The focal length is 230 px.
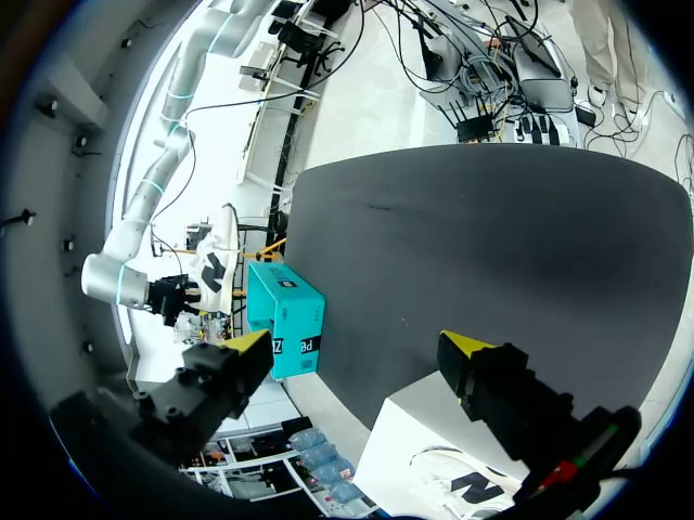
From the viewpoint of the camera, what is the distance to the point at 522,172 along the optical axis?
0.260 metres

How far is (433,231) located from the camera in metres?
0.394

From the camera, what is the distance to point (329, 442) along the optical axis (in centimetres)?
201.0

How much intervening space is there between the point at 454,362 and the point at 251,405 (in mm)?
3548

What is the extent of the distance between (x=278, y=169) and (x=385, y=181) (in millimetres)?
3239

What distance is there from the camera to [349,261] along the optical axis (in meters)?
0.587

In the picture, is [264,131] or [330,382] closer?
[330,382]

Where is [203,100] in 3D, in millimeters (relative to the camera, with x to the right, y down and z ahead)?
(-2216, -2223, 2211)

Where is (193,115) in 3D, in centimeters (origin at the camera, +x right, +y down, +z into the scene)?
(-230.7, -195.7, 219.7)

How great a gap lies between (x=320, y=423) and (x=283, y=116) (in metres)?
4.386

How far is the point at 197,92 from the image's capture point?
2.111 meters

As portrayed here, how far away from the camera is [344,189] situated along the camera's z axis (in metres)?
0.625

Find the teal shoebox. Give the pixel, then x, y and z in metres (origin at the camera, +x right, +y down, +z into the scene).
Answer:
(284, 335), at (-0.203, 0.240, 0.605)

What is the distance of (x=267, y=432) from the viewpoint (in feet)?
6.952

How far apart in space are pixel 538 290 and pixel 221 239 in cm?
60.0

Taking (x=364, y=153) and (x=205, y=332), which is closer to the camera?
(x=364, y=153)

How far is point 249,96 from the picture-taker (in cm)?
261.7

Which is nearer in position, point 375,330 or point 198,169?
point 375,330
